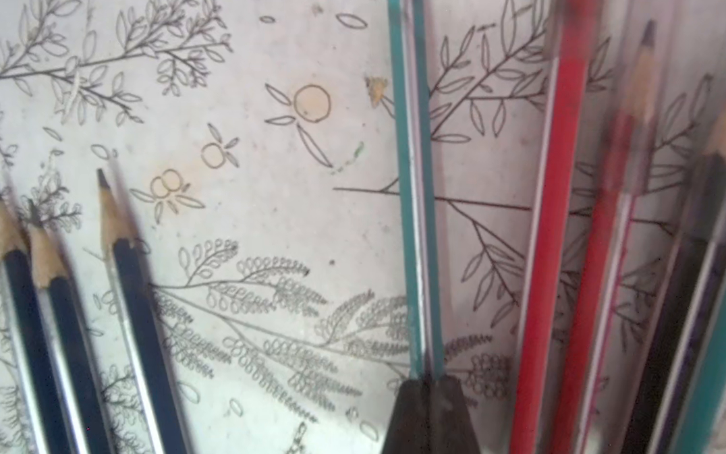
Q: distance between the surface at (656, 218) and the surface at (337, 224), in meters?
0.068 m.

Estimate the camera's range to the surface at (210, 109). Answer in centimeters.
11.0 cm.

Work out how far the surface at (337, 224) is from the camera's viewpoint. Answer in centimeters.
10.7 cm.

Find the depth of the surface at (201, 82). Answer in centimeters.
10.9 cm.

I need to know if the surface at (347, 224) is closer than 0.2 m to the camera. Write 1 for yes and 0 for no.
1

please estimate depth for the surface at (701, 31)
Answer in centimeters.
7.4 cm.

